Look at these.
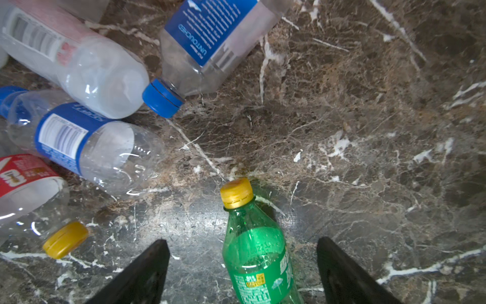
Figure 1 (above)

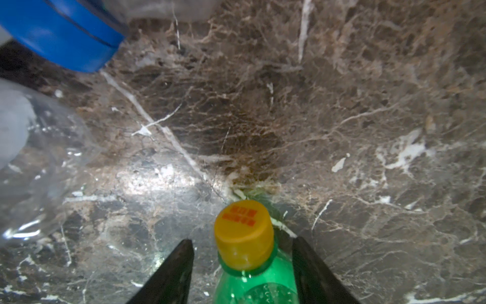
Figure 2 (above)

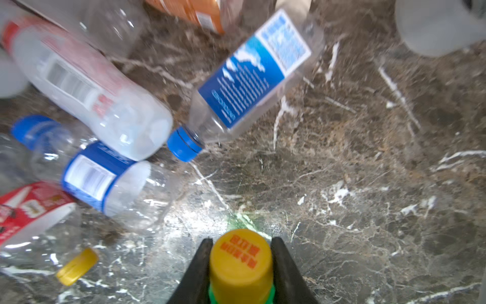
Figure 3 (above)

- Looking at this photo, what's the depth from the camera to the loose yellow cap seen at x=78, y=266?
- Somewhere near 16.7 cm.
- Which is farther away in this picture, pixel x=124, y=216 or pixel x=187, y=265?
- It's pixel x=187, y=265.
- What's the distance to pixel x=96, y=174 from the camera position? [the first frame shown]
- It's 13.8 cm away.
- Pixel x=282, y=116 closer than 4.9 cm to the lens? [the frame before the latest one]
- No
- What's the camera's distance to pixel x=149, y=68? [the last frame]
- Somewhere near 18.6 cm.
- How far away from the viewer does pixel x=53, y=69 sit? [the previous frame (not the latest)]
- Somewhere near 8.8 cm.
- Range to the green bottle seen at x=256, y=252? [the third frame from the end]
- I'd say 14.0 cm.
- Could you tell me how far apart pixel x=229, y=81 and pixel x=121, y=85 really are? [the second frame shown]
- Roughly 5.8 cm in a straight line.
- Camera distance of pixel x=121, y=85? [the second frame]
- Roughly 9.2 cm.
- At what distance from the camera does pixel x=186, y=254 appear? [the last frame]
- 21.1 cm from the camera.
